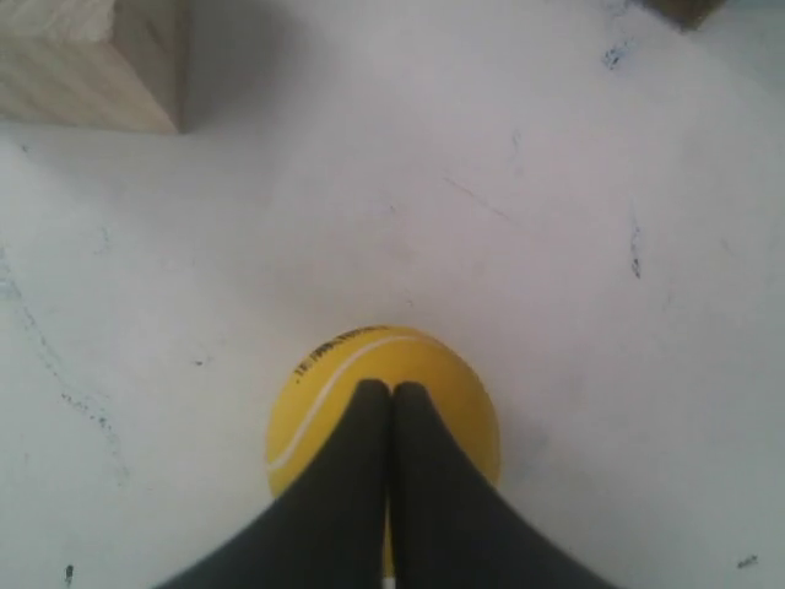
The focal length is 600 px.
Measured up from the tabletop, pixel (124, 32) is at 5.4 cm.
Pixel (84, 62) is 4.9 cm above the tabletop.
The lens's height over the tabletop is 18.9 cm.
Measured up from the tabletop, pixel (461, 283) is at 0.0 cm.
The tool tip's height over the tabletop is 6.8 cm.
